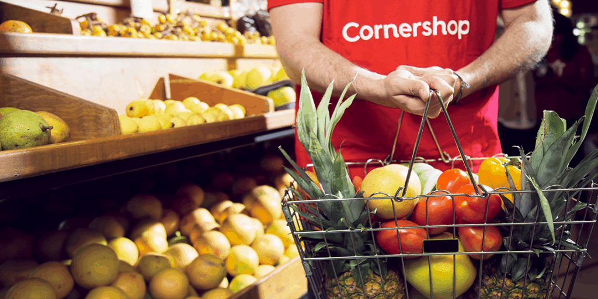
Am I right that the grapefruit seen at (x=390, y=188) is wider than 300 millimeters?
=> no
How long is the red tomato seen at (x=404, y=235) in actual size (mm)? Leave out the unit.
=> 90
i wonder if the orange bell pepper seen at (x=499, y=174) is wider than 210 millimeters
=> no
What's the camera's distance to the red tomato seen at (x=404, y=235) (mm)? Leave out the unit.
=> 1018
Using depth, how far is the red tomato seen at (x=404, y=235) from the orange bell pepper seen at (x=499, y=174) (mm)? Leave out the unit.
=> 242
